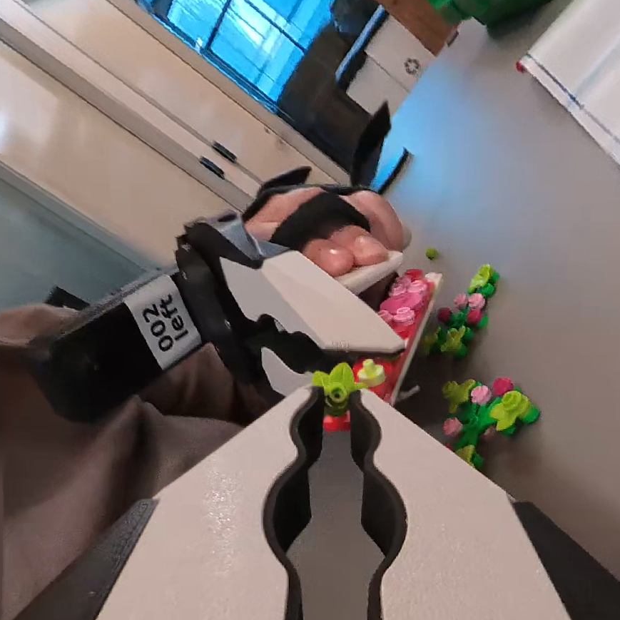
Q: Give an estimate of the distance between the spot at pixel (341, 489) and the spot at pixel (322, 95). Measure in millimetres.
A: 4864 mm.
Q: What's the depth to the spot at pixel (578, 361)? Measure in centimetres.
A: 18.9 cm.
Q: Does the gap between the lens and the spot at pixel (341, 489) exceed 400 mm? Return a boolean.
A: False
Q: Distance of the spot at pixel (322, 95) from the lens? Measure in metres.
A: 4.874 m.
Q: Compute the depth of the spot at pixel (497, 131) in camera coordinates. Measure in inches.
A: 16.5 in.
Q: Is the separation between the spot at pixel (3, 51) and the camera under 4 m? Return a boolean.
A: True
